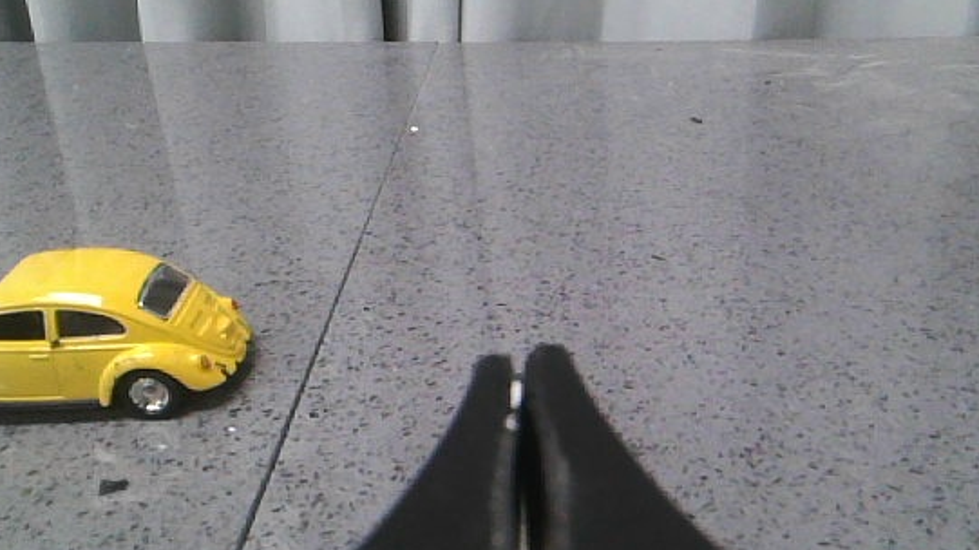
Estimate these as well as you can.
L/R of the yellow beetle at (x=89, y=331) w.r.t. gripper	left
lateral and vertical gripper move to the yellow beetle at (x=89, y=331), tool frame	left 12.9 cm, down 6.4 cm
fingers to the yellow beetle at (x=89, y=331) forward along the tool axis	13.1 cm
